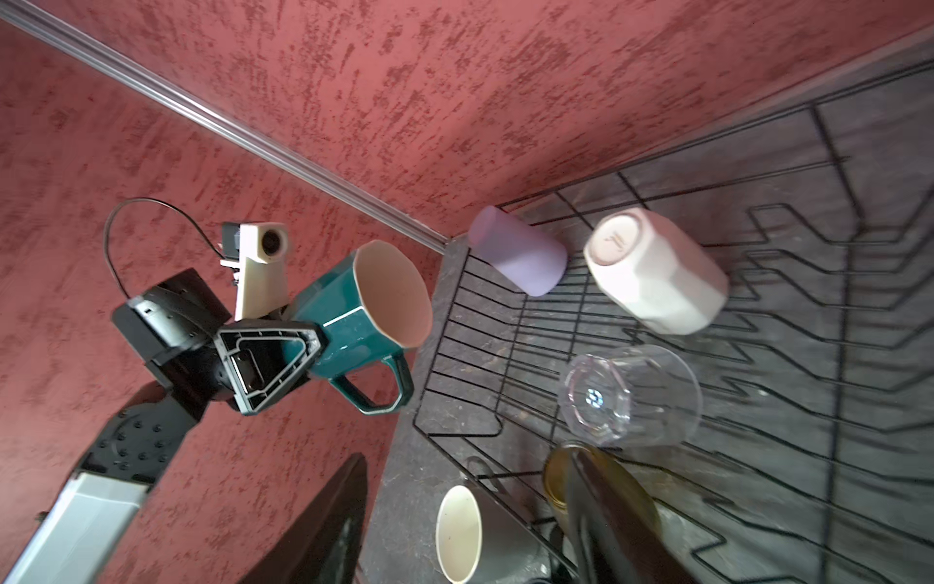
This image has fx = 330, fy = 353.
Does the ray from the fingers go within 33 mm of the dark teal mug? no
What is the lateral distance, with direction, from the gripper tips to the lavender tumbler? (Unit: mm) Positive means right. +89
How far in front of the end effector tip, along its axis, is the dark teal mug? (Unit: mm) 128
Please estimate how far the lavender tumbler lies ahead of the gripper tips along its pointing axis. (Unit: mm) 353
